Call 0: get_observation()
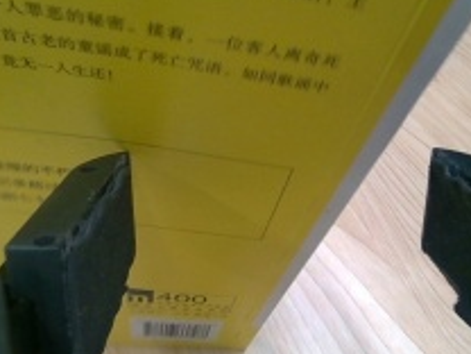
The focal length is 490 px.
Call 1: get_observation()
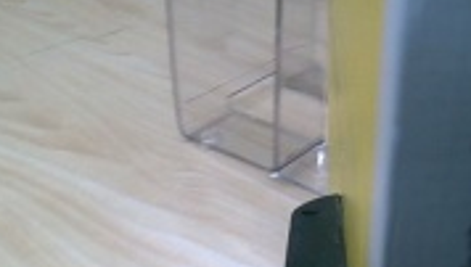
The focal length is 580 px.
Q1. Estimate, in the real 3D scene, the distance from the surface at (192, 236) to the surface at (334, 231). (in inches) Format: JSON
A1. {"answer_in": 8.5}

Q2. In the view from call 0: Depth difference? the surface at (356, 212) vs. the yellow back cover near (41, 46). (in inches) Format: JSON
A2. {"answer_in": 7.6}

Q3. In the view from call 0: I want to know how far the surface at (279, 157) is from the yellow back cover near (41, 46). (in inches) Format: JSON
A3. {"answer_in": 2.5}

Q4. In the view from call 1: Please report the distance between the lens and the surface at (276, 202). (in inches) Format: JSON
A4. {"answer_in": 12.8}

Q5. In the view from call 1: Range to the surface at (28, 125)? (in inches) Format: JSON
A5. {"answer_in": 16.0}

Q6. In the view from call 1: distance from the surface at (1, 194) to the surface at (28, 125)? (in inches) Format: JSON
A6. {"answer_in": 2.9}

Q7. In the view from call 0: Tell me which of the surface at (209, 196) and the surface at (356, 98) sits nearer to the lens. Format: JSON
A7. {"answer": "surface at (356, 98)"}

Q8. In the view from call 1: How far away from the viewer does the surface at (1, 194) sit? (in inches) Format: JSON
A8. {"answer_in": 13.5}

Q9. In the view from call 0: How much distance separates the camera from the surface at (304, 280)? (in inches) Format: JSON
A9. {"answer_in": 10.1}

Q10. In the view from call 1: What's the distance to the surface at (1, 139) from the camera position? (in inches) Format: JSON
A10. {"answer_in": 15.5}

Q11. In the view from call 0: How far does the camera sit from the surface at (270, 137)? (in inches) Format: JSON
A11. {"answer_in": 4.9}

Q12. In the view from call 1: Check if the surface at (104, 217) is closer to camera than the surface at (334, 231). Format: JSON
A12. {"answer": false}

